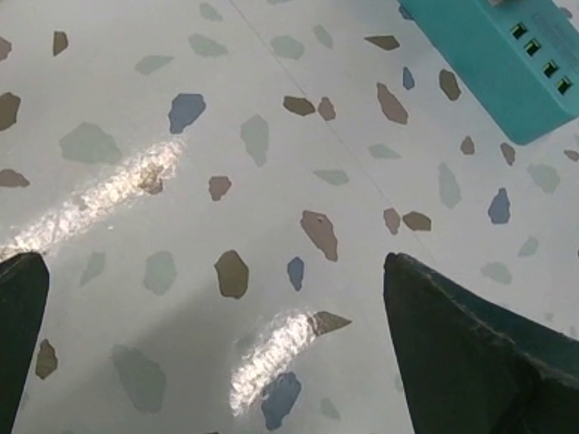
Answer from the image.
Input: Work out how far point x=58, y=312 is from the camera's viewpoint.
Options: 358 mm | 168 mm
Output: 168 mm
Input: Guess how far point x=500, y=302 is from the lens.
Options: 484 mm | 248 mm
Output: 248 mm
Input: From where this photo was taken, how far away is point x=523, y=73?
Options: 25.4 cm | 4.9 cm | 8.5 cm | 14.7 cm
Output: 25.4 cm
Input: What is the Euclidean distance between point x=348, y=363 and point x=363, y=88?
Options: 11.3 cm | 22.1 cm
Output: 11.3 cm
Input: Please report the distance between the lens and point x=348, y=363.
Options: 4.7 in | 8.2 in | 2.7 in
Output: 8.2 in
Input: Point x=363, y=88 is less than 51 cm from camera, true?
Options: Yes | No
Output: Yes
